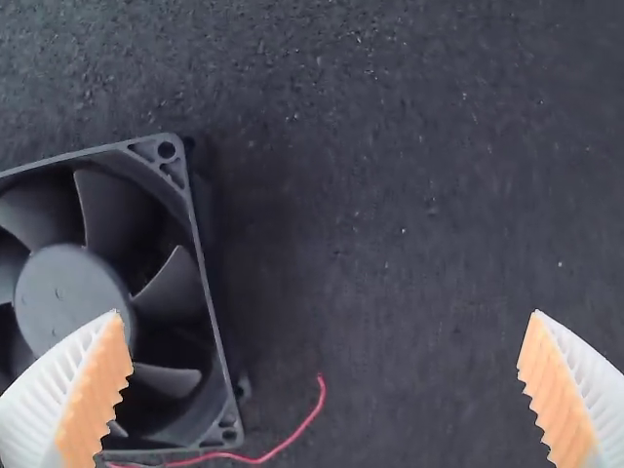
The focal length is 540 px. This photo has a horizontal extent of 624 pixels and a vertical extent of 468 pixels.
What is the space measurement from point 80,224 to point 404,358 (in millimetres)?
115

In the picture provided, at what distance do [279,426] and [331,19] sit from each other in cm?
14.1

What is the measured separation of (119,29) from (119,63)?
12 mm

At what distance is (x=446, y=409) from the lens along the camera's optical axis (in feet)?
0.609

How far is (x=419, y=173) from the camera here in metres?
0.168

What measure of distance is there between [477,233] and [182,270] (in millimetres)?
95

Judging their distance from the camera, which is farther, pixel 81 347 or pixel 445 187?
pixel 445 187

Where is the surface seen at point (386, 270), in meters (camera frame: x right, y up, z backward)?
(0.022, -0.008, -0.174)

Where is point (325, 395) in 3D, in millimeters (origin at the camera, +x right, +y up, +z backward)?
(2, -52, -182)

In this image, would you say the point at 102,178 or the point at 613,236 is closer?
the point at 102,178

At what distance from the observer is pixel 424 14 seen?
0.516 ft

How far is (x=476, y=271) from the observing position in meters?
0.175

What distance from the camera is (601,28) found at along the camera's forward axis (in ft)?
0.522

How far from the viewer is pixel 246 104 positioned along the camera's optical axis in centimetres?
16.1

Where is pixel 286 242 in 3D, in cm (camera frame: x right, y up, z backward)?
(-1.0, 0.1, -17.1)

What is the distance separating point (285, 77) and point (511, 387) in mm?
137

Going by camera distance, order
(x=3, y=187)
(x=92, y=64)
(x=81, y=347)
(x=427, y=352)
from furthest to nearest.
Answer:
(x=427, y=352) → (x=92, y=64) → (x=3, y=187) → (x=81, y=347)

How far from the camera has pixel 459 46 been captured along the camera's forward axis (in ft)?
0.524

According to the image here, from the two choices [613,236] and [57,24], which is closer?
[57,24]

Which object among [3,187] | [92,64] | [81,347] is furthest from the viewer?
[92,64]

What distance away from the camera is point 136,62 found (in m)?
0.156

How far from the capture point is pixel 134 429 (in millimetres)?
150

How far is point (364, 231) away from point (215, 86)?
66 millimetres
